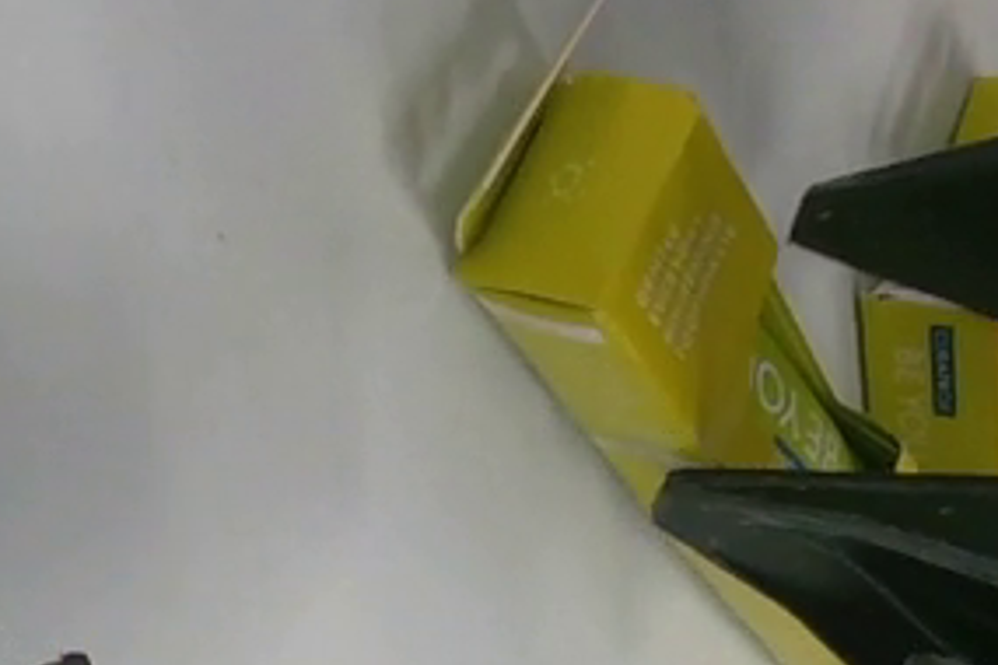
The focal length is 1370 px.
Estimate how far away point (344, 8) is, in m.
0.181
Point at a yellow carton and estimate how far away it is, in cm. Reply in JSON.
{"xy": [618, 246], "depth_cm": 19.3}
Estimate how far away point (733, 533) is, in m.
0.218
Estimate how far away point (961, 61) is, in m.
0.317
